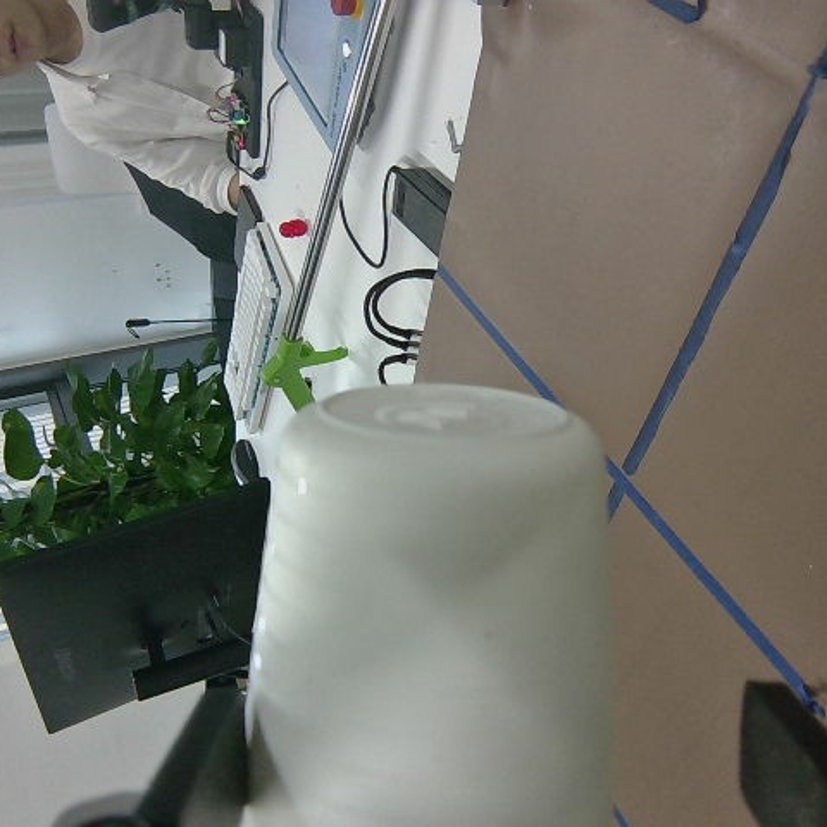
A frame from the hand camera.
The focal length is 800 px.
<question>Please report the up or down distance, in the wrist camera image, between the gripper's pointing line and the white cup at column 431, row 676. Answer in a sentence.</question>
<answer>Moving 23 mm up aligns it.</answer>
<question>left or right of the gripper, the white cup at column 431, row 676? Tell me briefly.</question>
<answer>Going by the photo, left.</answer>
